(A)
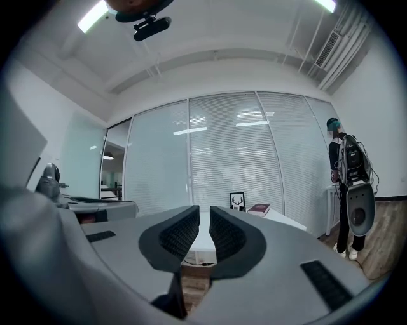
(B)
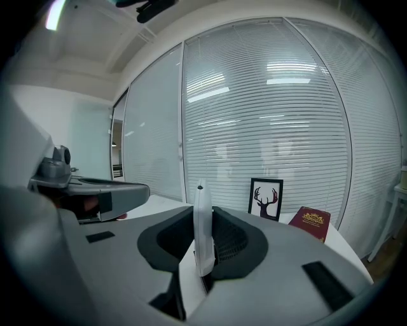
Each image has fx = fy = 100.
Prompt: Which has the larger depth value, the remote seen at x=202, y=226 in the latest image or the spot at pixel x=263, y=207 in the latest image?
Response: Comparing the remote seen at x=202, y=226 in the latest image with the spot at pixel x=263, y=207 in the latest image, the object at greater depth is the spot at pixel x=263, y=207 in the latest image.

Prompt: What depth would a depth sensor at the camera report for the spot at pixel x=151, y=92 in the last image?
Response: The spot at pixel x=151, y=92 in the last image has a depth from the camera of 84 centimetres.

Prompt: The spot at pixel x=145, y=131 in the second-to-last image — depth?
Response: The spot at pixel x=145, y=131 in the second-to-last image has a depth from the camera of 144 centimetres.

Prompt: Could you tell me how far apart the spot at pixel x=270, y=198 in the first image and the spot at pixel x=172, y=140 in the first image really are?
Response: The vector from the spot at pixel x=270, y=198 in the first image to the spot at pixel x=172, y=140 in the first image has a length of 150 centimetres.

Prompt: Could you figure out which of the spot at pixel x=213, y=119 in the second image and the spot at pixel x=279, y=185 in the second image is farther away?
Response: Of the spot at pixel x=213, y=119 in the second image and the spot at pixel x=279, y=185 in the second image, the camera is farther from the spot at pixel x=213, y=119 in the second image.

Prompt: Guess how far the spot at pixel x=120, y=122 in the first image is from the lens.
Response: Relative to the camera, the spot at pixel x=120, y=122 in the first image sits at a depth of 166 centimetres.

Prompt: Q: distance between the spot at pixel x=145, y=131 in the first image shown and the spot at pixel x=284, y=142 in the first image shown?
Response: The segment joining the spot at pixel x=145, y=131 in the first image shown and the spot at pixel x=284, y=142 in the first image shown has a length of 213 centimetres.

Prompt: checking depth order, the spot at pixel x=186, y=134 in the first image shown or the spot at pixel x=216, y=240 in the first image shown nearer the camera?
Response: When the spot at pixel x=186, y=134 in the first image shown and the spot at pixel x=216, y=240 in the first image shown are compared by distance to the camera, the closer is the spot at pixel x=216, y=240 in the first image shown.

